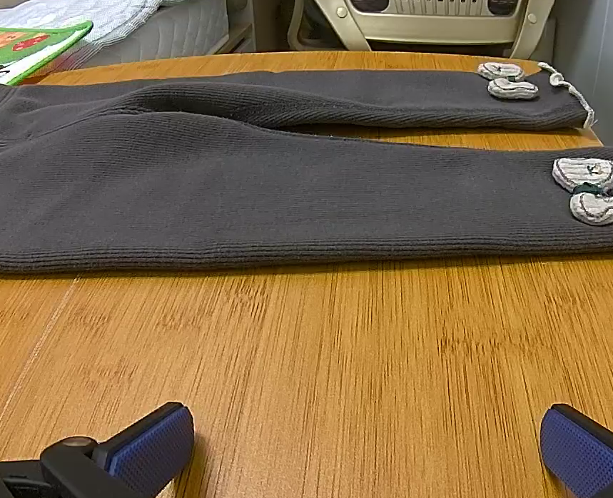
**What's the distance between the spot at (337, 76) and the spot at (314, 369)? Use centimetres. Tell me briefly.**
Approximately 24.0cm.

**How far does the camera sit from the spot at (425, 23)? Use centimetres. Tell me briefly.**
Somewhere near 84.7cm.

**Who is nearer to the camera, the spot at (96, 193) or the spot at (337, 322)? Tell me briefly.**
The spot at (337, 322), it seems.

**Based on this photo, what's the distance between the spot at (96, 193) and the spot at (308, 338)? Use centimetres. Tell me briefly.**
Straight line: 14.8cm.

**Tell me the distance between the camera and the spot at (337, 76). Use centimetres. Answer in a sentence.**
It's 35.6cm away.

**Tell me the distance from the viewpoint to the spot at (301, 366). Use centimetres. Answer in a sentence.**
I'd say 17.7cm.

